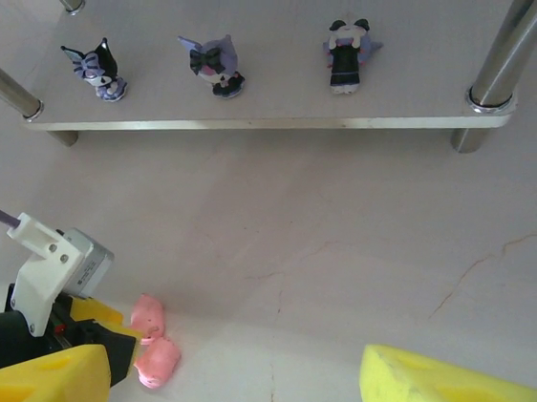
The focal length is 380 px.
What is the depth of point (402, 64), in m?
0.309
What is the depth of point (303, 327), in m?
0.329
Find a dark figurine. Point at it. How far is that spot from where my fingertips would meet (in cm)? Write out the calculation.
Where the fingertips would meet: at (234, 363), depth ≈ 9.4 cm
Dark figurine: at (96, 66), depth ≈ 35.6 cm
Forward = object depth - fingertip depth = 35.6 - 9.4 = 26.2 cm
Right of the fingertips ≈ -12.9 cm
Down from the fingertips ≈ -18.9 cm
Distance = √(forward² + right² + down²) = √(26.2² + (-12.9)² + (-18.9)²) = 34.8 cm
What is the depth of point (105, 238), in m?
0.428
